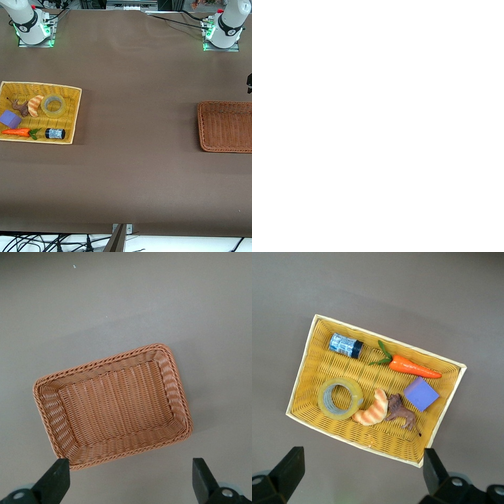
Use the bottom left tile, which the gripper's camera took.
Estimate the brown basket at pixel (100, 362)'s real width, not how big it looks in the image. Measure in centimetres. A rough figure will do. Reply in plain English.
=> Measured across, the brown basket at pixel (100, 362) comes to 24 centimetres.
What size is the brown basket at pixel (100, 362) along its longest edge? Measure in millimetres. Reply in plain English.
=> The length of the brown basket at pixel (100, 362) is about 343 millimetres.
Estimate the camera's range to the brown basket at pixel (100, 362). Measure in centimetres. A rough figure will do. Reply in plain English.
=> The brown basket at pixel (100, 362) appears at a camera distance of 49 centimetres.
